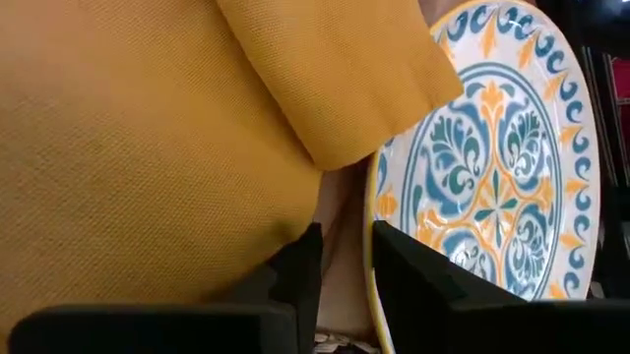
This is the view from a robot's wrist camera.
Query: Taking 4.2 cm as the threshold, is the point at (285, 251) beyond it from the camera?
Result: Yes.
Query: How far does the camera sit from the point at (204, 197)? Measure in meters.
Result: About 0.08 m.
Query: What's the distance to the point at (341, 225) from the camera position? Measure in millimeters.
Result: About 118 mm.
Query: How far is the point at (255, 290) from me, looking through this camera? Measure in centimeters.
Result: About 6 cm.
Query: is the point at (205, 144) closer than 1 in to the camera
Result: No.
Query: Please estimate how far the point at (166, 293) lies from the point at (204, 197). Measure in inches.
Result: About 1 in.
